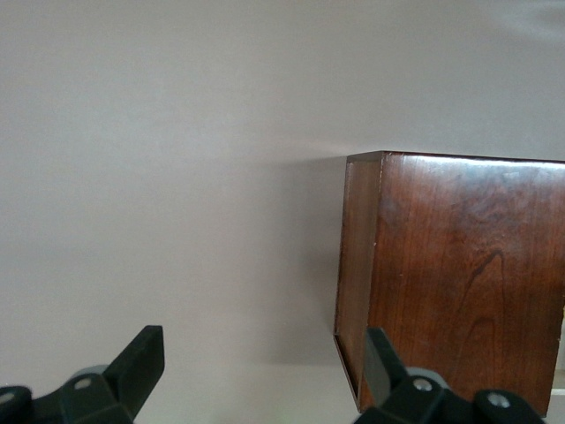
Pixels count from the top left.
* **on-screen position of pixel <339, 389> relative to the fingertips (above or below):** below
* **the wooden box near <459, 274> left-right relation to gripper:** right
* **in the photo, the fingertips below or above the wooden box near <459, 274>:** below
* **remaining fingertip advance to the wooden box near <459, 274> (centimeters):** 26
